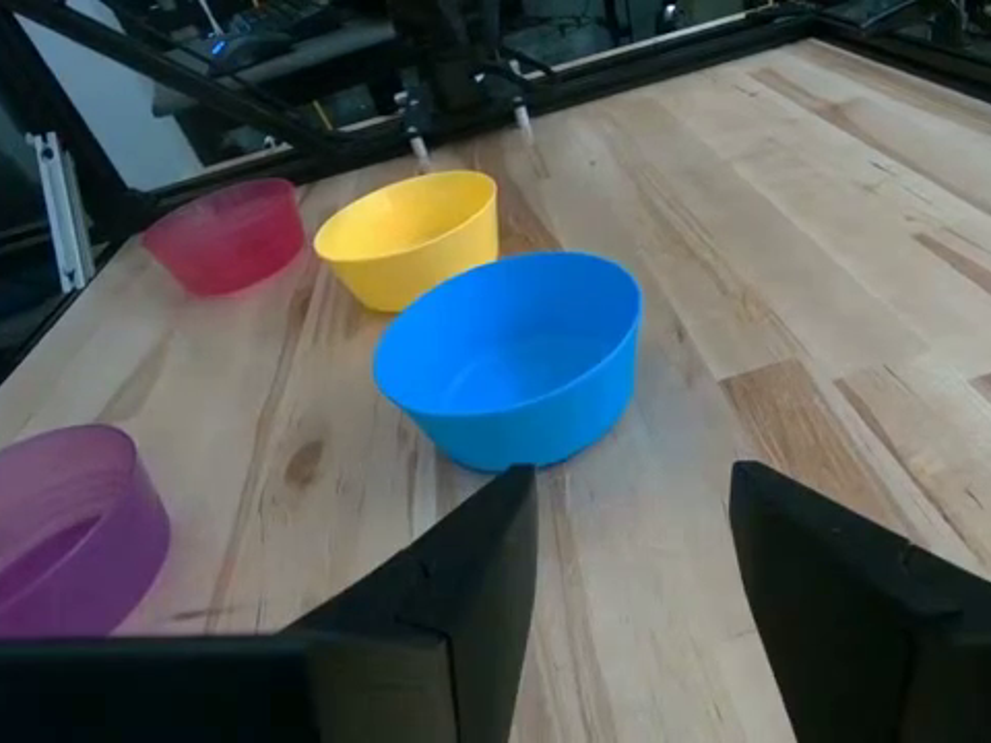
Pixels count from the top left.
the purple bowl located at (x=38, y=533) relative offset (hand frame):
Left by 27 cm / down by 13 cm / forward by 17 cm
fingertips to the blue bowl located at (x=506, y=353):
25 cm
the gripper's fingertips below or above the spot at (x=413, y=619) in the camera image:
Above
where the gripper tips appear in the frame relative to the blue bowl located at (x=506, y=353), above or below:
Below
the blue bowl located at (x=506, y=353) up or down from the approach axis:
Down
